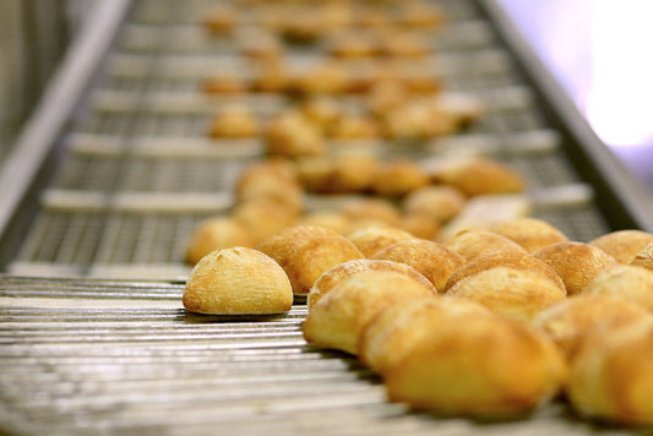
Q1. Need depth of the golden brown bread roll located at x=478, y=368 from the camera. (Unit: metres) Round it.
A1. 0.61 m

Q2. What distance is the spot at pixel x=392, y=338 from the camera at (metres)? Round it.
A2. 0.66 m

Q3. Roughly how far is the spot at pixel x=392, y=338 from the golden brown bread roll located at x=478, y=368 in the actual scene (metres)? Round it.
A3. 0.07 m

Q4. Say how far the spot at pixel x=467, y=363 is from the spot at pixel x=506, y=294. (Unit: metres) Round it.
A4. 0.12 m

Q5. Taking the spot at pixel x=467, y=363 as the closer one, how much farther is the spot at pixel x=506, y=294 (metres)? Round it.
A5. 0.11 m

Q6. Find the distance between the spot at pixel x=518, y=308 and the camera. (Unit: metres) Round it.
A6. 0.71 m

